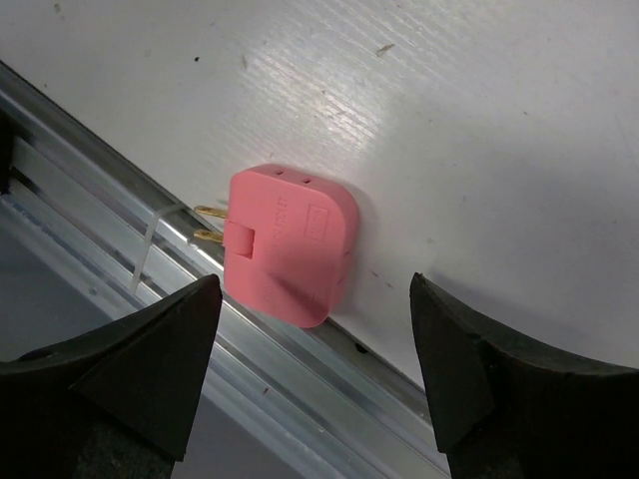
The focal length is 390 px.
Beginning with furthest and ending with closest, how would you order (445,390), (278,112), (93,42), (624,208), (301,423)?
(301,423), (93,42), (278,112), (624,208), (445,390)

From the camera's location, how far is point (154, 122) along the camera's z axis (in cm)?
18.7

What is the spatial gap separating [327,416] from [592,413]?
17.7 centimetres

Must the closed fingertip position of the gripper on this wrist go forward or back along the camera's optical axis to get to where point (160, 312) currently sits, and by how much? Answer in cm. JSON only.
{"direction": "back", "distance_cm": 4.5}

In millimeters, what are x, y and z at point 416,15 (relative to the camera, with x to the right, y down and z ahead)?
(30, -75, 131)

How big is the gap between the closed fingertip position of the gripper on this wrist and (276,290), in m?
0.03

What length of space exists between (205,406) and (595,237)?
0.23 m

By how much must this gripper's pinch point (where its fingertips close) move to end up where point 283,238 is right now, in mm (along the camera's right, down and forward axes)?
(-13, -18, 15)

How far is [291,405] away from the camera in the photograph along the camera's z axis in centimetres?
21.3

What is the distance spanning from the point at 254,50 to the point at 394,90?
60 millimetres

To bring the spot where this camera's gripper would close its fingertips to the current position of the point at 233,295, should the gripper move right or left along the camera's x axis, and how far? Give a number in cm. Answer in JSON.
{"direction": "left", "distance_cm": 3.9}

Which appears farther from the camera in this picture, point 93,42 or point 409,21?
point 93,42

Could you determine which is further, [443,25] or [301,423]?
[301,423]

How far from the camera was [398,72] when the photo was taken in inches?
5.48

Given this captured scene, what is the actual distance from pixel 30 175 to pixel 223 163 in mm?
140

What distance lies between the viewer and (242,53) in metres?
0.16

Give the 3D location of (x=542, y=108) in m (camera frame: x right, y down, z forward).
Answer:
(0.070, -0.042, 0.127)

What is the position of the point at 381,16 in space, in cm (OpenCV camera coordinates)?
(1.9, -7.7, 13.5)

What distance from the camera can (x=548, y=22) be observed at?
119mm

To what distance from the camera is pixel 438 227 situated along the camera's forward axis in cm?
15.3

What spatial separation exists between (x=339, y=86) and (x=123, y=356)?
117mm

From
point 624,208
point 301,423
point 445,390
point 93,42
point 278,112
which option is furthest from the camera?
point 301,423

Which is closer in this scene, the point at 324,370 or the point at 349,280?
the point at 349,280

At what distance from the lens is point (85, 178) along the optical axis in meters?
0.22

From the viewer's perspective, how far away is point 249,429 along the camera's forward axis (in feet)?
0.76

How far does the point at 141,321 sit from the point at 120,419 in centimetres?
2.5

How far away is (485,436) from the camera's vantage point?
0.252ft
